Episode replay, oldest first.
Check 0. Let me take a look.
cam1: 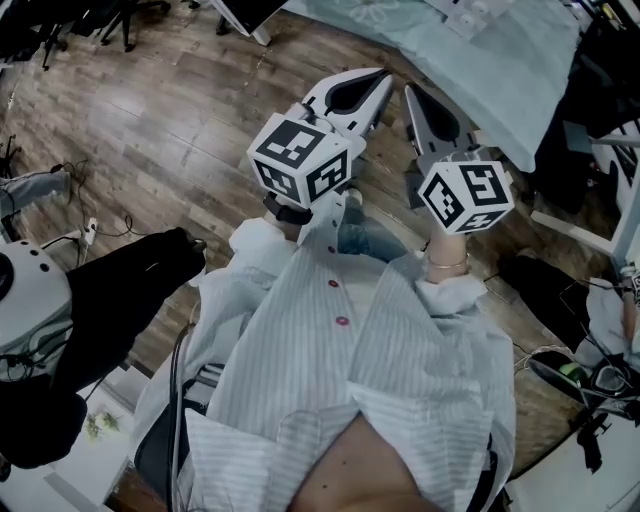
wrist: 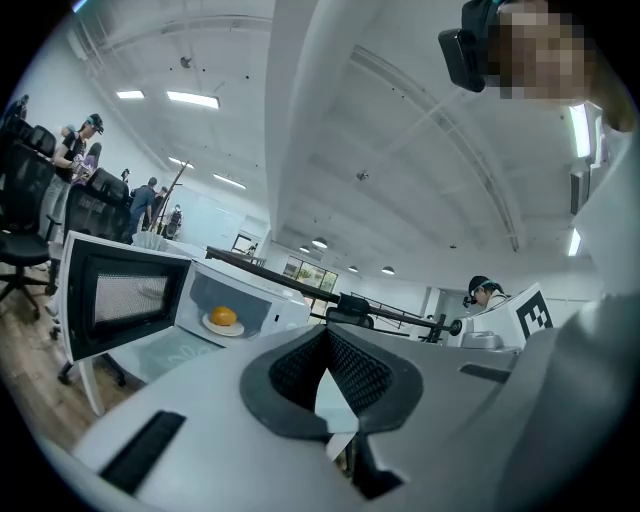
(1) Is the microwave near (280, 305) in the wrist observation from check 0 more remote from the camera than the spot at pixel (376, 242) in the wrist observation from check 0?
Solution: no
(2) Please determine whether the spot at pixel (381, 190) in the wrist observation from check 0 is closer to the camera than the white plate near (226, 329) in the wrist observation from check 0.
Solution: no
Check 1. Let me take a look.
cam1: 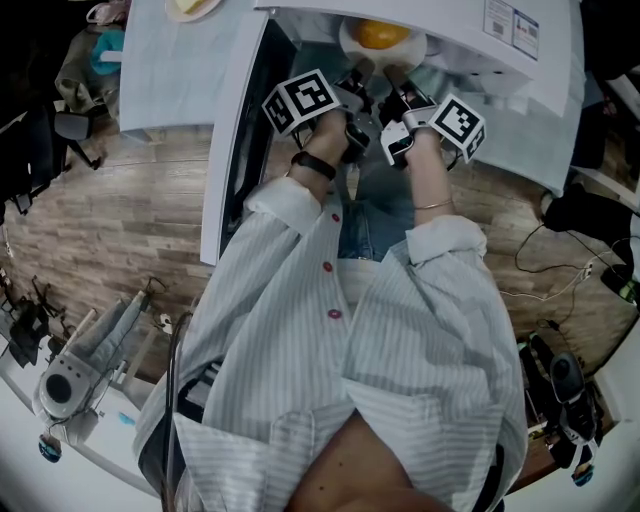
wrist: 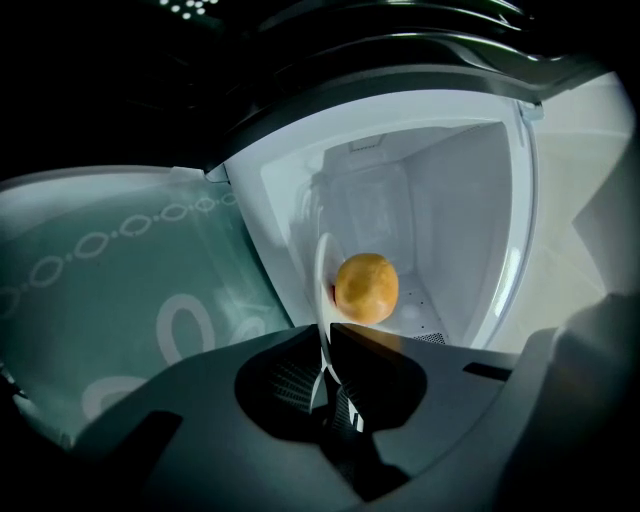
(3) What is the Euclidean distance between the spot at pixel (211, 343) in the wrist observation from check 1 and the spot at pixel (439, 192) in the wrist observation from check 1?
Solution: approx. 0.3 m
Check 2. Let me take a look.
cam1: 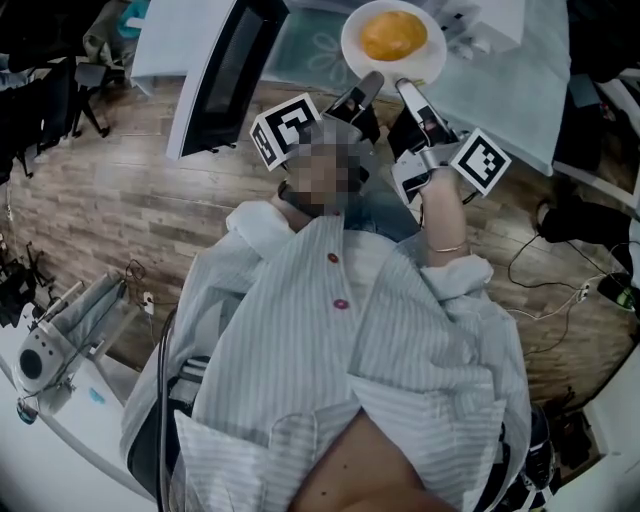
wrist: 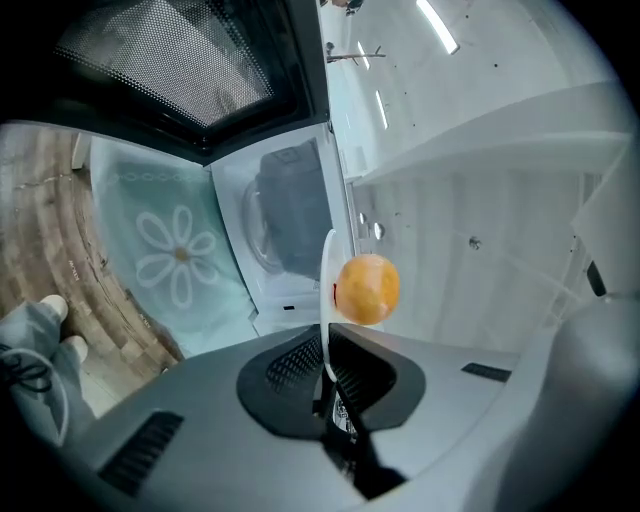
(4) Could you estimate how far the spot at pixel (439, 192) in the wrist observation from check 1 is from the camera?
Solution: approx. 0.2 m
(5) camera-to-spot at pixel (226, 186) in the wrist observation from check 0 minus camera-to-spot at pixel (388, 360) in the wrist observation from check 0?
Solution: approx. 4.2 m
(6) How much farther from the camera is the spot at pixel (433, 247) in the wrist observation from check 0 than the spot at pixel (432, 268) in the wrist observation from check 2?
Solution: 1.0 m
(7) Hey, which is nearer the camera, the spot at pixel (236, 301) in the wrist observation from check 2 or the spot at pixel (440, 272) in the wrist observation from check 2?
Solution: the spot at pixel (236, 301) in the wrist observation from check 2
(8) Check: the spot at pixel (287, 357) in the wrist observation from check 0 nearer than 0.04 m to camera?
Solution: no
